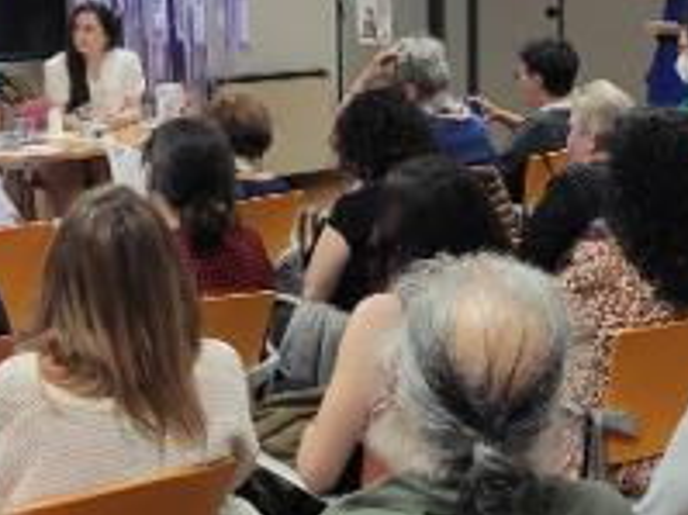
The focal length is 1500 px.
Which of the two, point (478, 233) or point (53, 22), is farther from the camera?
point (53, 22)

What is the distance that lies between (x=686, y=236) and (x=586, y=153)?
1336 mm

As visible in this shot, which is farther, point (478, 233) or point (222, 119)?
point (222, 119)

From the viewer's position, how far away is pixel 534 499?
156cm

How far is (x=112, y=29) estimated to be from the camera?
732 centimetres

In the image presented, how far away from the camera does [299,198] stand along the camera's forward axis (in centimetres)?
475

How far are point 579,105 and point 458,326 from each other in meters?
3.05

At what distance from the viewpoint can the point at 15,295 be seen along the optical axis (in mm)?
4246

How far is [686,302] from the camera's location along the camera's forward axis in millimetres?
3087

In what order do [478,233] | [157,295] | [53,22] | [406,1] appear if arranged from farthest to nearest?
[406,1] → [53,22] → [478,233] → [157,295]

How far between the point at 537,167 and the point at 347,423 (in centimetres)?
280

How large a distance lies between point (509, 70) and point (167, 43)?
2966 millimetres

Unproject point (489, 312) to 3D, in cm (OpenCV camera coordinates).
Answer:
(15, 6, 156)

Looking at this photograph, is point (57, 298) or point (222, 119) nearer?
point (57, 298)

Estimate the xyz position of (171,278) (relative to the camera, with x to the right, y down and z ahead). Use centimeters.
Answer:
(-28, 3, 242)

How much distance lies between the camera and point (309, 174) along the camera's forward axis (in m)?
9.52

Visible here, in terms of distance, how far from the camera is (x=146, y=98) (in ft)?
27.1

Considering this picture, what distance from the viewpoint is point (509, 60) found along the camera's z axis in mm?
10565

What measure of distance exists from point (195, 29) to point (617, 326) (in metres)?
5.94

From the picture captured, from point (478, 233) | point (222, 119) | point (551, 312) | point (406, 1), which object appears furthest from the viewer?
point (406, 1)

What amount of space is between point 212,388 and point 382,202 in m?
0.73

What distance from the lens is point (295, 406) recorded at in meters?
3.15

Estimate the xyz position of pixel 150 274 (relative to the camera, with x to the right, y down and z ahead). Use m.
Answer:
(-0.31, 0.03, 2.40)
